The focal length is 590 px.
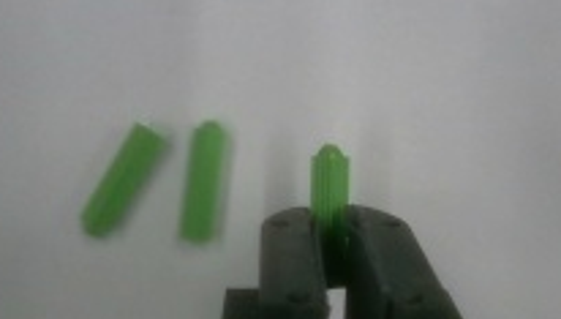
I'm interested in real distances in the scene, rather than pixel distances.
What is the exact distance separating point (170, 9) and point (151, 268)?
57 millimetres

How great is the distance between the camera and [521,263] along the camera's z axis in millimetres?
130

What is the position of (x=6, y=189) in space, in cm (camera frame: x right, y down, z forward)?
(-5.9, 0.7, 12.8)

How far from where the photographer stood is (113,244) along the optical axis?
0.13m

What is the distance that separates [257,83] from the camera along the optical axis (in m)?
0.13

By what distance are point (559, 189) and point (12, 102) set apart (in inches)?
4.79

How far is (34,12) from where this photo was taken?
0.13 meters

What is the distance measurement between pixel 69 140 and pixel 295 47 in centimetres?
5.3

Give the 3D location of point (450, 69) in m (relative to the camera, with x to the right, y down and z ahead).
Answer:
(0.038, -0.020, 0.133)

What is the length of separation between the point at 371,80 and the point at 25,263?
0.09 m

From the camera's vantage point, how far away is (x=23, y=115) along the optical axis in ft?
0.42

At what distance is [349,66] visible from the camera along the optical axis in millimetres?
133

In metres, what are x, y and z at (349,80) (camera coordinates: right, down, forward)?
(0.015, -0.017, 0.132)

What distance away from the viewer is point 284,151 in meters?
0.13

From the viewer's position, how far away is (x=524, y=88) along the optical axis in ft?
0.44

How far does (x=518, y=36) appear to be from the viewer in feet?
0.44

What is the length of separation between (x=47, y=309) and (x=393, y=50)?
0.310 ft
